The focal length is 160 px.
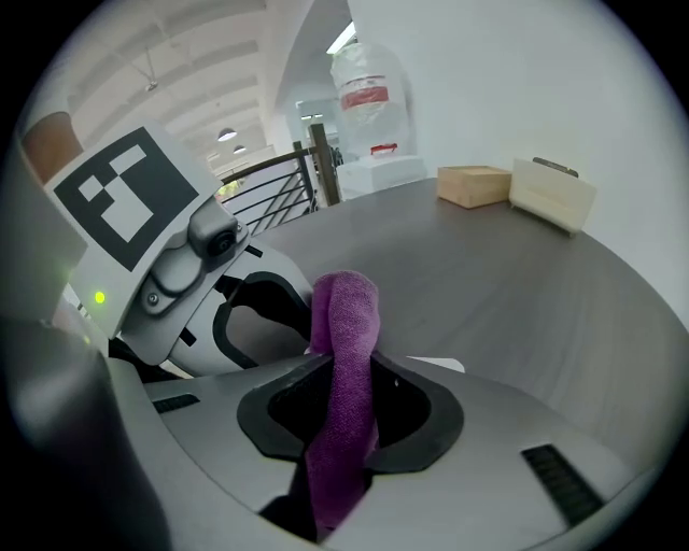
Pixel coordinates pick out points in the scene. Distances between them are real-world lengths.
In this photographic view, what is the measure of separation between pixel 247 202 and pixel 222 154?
3.38 meters

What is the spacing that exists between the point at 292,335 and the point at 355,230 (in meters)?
0.23

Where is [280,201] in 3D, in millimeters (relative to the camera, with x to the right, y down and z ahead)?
(-1076, -1114, 2290)

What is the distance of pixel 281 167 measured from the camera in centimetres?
199.8

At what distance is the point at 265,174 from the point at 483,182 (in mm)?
2532

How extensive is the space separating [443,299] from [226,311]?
0.653 ft

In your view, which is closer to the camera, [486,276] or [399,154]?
[486,276]

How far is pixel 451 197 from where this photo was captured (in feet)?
1.16

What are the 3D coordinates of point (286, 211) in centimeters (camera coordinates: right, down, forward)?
(-98.2, -97.1, 235.4)

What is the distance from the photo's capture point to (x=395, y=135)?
49.6 centimetres

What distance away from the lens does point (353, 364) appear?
3.78 inches

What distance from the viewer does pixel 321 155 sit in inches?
63.52

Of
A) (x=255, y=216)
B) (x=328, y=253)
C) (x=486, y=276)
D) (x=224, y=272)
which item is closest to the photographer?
(x=224, y=272)

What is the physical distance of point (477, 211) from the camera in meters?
0.31

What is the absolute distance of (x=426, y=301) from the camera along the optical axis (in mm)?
170

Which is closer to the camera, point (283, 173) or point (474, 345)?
point (474, 345)

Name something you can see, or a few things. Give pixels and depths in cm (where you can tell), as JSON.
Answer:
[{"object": "cloth", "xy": [348, 323], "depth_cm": 10.8}, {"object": "remote", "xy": [445, 364]}]

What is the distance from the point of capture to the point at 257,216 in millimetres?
2208
